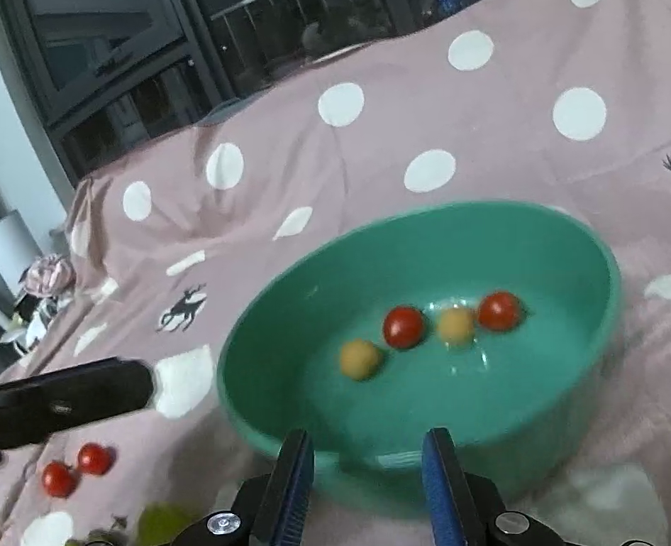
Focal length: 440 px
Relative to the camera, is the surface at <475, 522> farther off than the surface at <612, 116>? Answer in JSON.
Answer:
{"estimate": false}
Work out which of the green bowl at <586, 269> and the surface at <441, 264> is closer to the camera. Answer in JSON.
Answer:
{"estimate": "green bowl at <586, 269>"}
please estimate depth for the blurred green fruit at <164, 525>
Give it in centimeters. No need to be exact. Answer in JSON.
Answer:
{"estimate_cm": 19}
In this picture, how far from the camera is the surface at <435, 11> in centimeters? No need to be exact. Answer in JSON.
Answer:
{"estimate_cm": 110}
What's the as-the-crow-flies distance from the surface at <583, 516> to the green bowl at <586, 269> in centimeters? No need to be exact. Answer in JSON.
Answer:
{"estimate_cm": 12}
